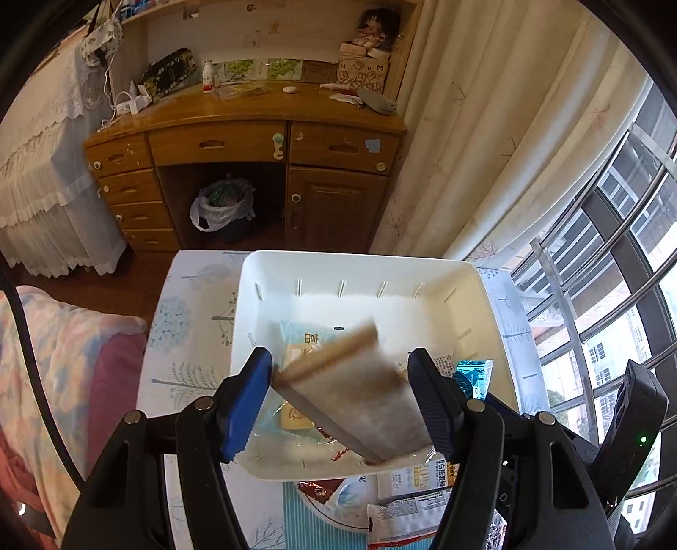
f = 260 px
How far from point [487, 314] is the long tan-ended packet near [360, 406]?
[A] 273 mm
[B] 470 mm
A
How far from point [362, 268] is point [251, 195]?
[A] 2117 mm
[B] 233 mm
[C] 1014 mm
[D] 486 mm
C
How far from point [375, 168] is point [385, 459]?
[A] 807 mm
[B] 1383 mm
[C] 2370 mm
A
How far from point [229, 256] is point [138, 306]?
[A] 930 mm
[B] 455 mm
A
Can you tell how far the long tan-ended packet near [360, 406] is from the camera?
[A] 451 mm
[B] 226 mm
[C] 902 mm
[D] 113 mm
D
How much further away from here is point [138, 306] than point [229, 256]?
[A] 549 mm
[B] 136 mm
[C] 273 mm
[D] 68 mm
A
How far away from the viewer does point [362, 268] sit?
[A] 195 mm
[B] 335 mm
B
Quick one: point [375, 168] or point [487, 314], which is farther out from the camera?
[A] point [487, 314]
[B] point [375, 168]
B
